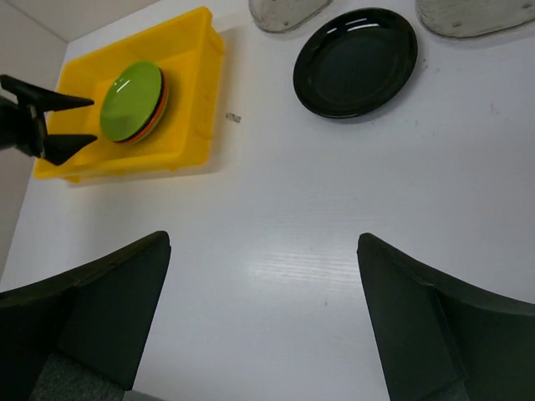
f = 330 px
Pushing the black plate at <357, 62> leftward: does that bring it nearer the image centre? -> yes
Which way should I slide the picture under the crop box to centre the black plate at <357, 62>, left or right? -> left
